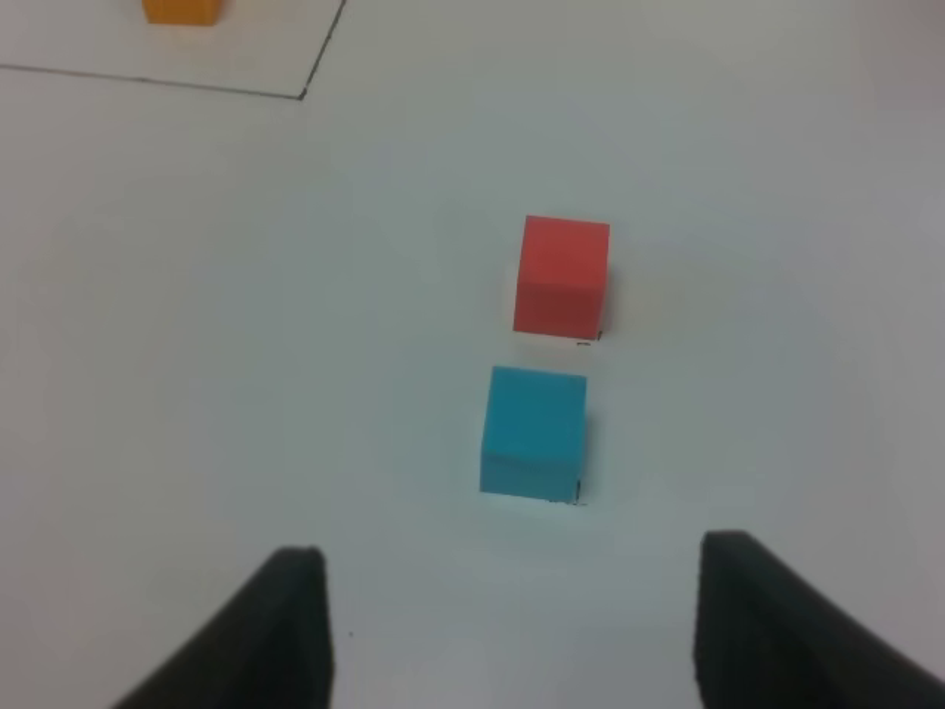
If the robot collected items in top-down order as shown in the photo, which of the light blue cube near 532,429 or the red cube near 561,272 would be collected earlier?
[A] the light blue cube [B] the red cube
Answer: B
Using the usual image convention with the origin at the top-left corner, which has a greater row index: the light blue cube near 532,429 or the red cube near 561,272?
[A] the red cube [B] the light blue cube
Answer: B
